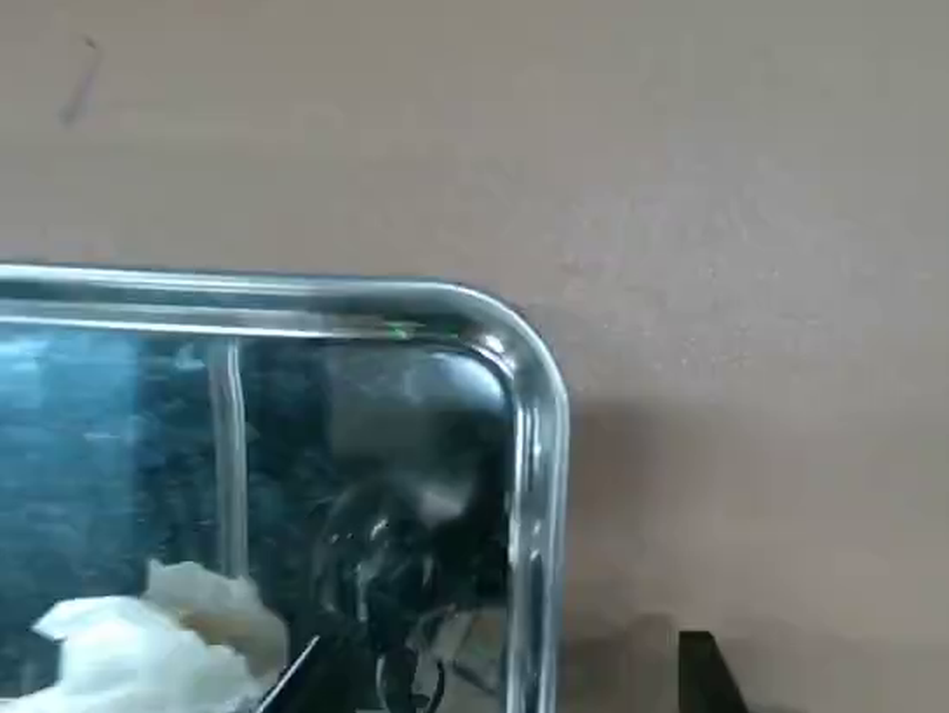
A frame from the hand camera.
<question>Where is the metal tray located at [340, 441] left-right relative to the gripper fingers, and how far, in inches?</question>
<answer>1.5 to the left</answer>
